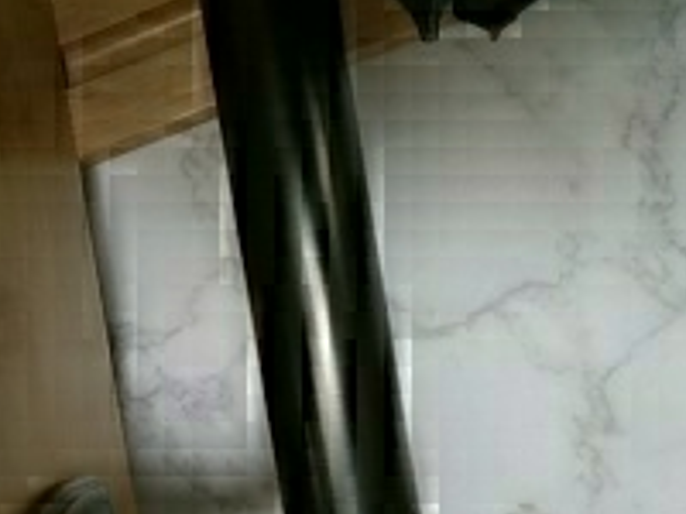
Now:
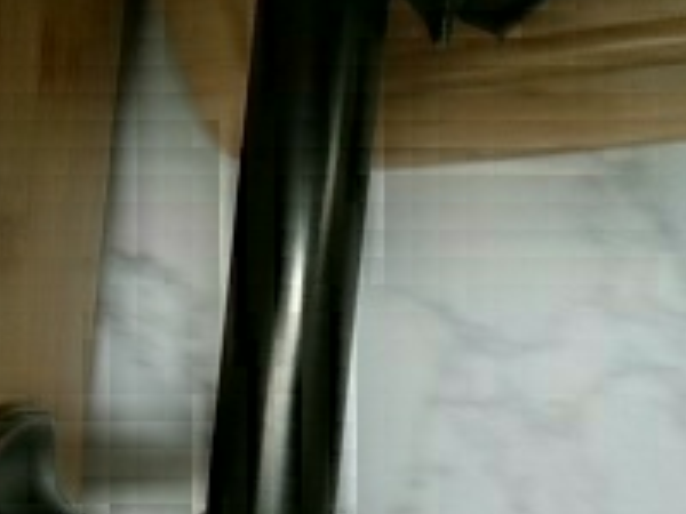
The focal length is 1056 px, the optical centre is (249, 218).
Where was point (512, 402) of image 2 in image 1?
[174, 385]
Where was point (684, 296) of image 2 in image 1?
hidden
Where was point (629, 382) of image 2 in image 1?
hidden
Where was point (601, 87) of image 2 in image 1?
[153, 68]
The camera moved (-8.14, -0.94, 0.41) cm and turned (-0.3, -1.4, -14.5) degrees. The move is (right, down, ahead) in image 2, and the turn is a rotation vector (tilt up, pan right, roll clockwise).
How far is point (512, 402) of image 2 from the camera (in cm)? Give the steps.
In image 1: (174, 385)
Lens distortion: small
Without the rotation = (174, 385) rotated by (0.3, 1.4, 14.5) degrees = (161, 358)
Disparity in x = 161 - 512 = -351 px
Pixels from centre = 161 - 249 = -88 px
Depth = (focal length × move right - pixels from centre × move ahead) / disparity = (1056 × (-8.14) - (-88) × 0.41) / (-351) = (-8595.84 - (-36.08)) / (-351) = -8559.76 / (-351) = 24.4 cm
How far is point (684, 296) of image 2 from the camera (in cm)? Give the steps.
In image 1: hidden, so can't triangulate
Depth by eye ≈ 23.7 cm
